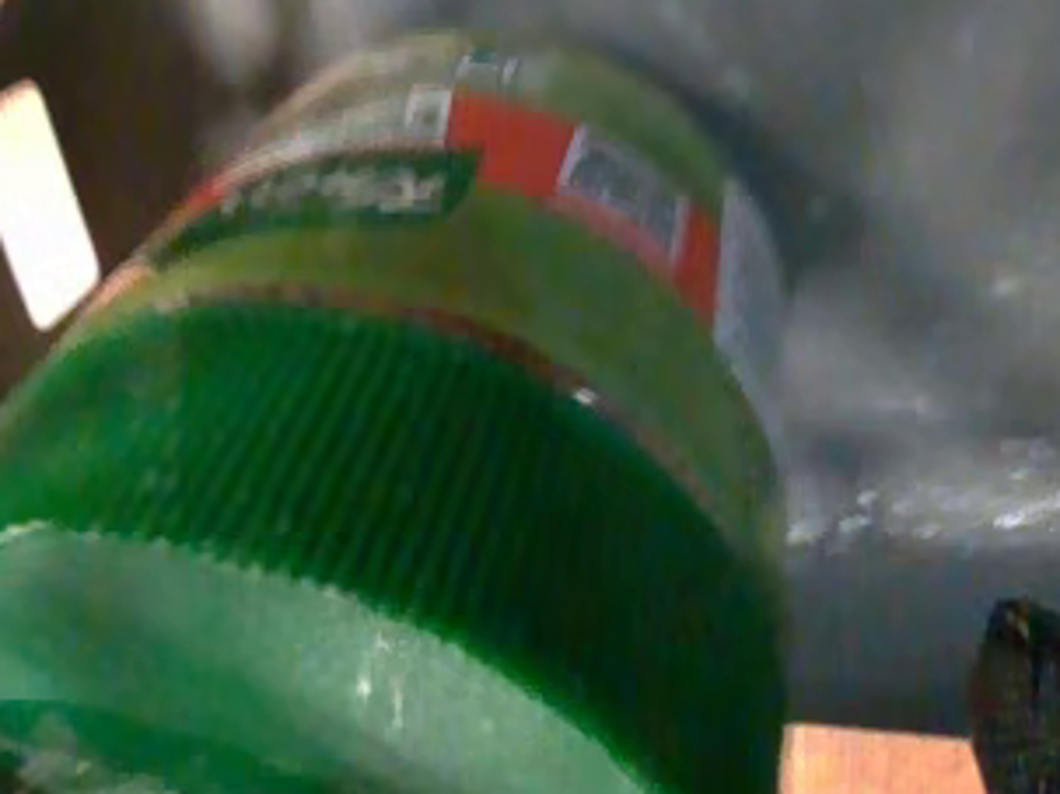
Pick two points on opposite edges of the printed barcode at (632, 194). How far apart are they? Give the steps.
Real span ≈ 1.1 cm
Opposite edges: (571, 154), (679, 226)
Span in the image = √((679 − 571)² + (226 − 154)²) = 130 px
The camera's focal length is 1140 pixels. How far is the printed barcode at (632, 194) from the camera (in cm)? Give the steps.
Depth = focal length × real span ÷ span in the image = 1140 × 1.1 ÷ 130 = 9.6 cm
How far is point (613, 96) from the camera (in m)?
0.11
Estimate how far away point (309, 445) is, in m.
0.06
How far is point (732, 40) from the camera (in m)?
0.12
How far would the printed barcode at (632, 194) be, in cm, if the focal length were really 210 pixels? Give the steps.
Depth = focal length × real span ÷ span in the image = 210 × 1.1 ÷ 130 = 1.8 cm
